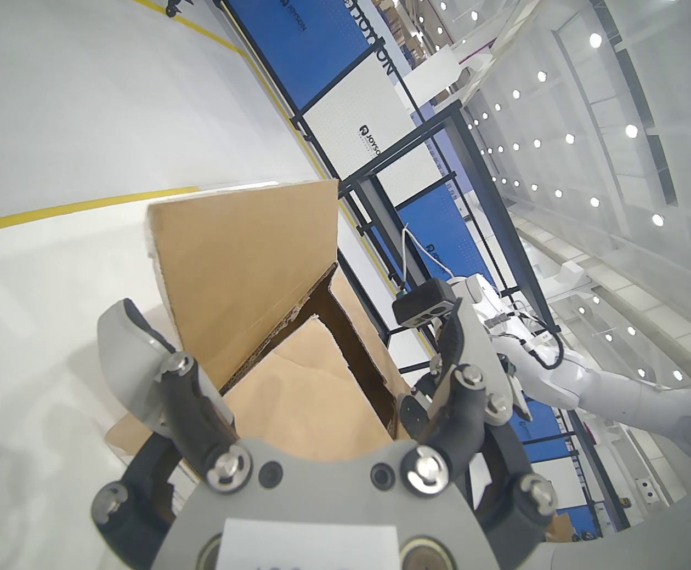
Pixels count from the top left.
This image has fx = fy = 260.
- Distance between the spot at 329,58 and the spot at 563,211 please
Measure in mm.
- 5234mm.
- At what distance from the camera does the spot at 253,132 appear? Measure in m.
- 2.055m.
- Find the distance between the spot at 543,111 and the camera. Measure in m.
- 4.495m.
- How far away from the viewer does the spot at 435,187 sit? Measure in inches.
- 109.8in.
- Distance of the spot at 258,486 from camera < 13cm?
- Yes.
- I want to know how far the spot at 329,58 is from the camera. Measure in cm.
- 251.7cm.
